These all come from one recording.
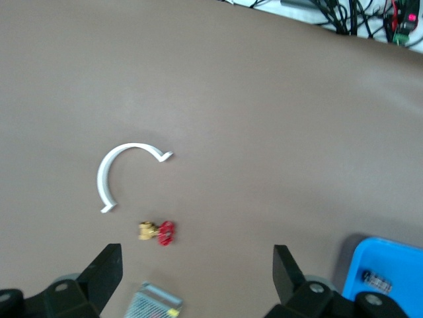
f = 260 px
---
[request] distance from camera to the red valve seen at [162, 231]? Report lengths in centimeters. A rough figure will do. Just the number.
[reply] 53
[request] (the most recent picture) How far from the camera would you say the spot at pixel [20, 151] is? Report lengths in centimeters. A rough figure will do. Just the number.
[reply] 60
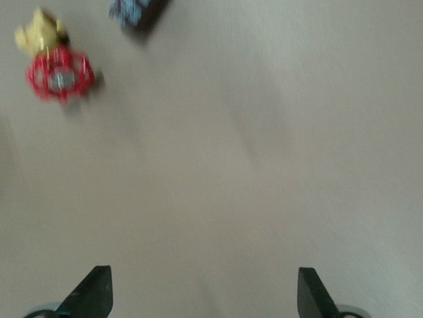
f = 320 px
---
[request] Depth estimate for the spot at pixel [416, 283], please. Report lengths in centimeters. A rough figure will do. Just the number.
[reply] 24
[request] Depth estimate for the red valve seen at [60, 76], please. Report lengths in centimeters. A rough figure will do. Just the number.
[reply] 26
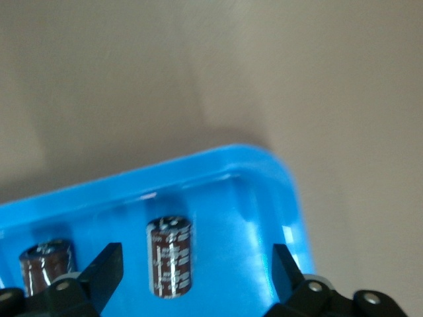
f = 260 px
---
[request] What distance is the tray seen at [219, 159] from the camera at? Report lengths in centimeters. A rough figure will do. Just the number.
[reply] 15
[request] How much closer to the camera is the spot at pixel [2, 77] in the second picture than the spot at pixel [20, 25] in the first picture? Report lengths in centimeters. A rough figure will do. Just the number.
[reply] 28
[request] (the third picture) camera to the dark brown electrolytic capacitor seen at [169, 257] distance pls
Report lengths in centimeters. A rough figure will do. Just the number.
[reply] 16
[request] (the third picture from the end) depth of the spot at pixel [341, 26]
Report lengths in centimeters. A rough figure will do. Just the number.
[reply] 53
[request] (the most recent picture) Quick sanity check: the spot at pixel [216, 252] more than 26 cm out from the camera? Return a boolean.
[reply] False
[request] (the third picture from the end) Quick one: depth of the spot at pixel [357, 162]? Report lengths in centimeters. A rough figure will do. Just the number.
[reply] 53
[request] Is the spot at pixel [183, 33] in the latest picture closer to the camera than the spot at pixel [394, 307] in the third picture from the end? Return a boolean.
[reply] False
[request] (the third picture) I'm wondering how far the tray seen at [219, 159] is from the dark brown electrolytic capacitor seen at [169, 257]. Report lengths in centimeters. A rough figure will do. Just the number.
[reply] 7
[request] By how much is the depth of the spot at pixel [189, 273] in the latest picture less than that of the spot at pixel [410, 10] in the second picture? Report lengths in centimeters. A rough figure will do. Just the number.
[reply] 6
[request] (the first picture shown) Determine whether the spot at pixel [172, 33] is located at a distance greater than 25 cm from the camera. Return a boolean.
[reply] True
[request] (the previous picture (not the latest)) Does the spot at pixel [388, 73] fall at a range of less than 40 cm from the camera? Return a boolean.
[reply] True
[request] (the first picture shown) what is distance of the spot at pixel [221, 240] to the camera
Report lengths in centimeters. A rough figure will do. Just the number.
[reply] 56
